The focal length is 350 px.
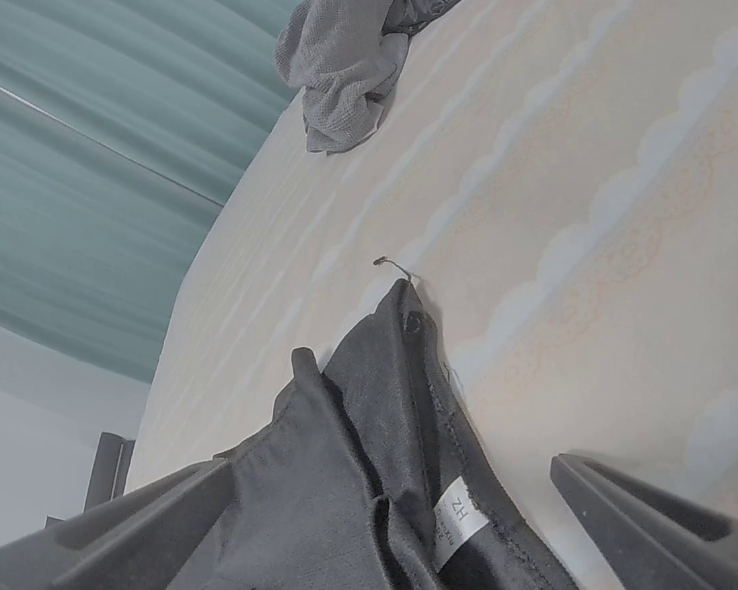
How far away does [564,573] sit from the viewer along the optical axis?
7.2cm

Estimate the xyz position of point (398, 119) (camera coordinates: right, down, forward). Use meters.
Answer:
(0.025, -0.152, 0.282)

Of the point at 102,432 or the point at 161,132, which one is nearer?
the point at 161,132

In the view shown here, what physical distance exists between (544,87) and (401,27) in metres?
0.302

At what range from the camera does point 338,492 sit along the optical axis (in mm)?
144

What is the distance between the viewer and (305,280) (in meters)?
0.295

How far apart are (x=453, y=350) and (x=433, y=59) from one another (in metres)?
0.281

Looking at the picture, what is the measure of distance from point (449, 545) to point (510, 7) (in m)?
0.341

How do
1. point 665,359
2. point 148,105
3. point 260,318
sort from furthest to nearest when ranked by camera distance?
point 148,105, point 260,318, point 665,359

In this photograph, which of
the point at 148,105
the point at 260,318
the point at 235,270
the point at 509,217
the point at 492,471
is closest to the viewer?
the point at 492,471

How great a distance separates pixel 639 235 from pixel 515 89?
126 mm

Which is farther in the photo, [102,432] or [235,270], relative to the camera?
[102,432]

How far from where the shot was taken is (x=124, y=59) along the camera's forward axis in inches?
44.83

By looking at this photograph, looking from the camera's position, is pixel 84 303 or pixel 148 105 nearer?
pixel 148 105

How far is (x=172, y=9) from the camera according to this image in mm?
1060

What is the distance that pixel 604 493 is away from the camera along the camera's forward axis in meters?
0.060

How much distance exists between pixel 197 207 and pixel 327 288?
1.702 m

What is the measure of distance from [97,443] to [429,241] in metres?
2.669

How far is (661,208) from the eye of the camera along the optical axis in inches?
3.54

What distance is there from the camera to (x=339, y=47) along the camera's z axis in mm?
305

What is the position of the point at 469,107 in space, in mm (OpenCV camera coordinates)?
(64, -120, 201)

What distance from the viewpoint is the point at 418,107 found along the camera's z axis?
0.860 feet

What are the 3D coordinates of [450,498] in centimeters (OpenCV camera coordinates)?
(2.7, 7.0, 10.8)
